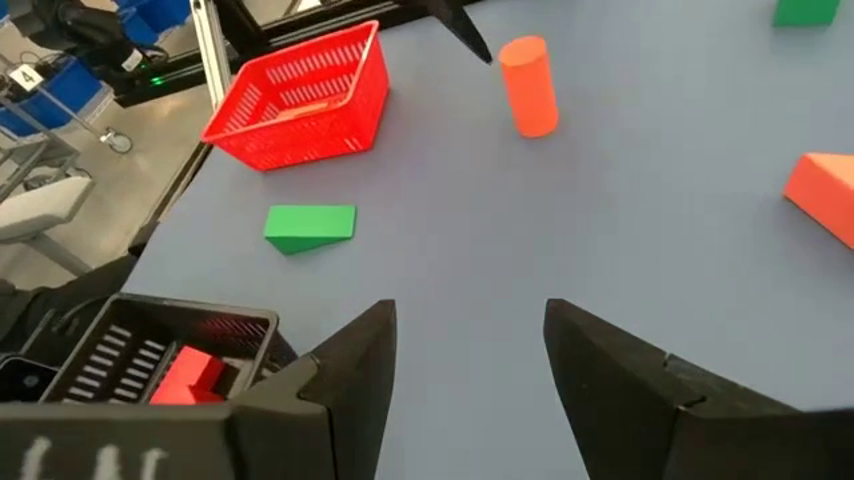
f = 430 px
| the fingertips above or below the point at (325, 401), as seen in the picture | above |
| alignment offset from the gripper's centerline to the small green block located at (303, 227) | 0.100 meters to the left, 0.044 meters down |
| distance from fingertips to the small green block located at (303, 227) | 0.227 meters |
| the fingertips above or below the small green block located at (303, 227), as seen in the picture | below |
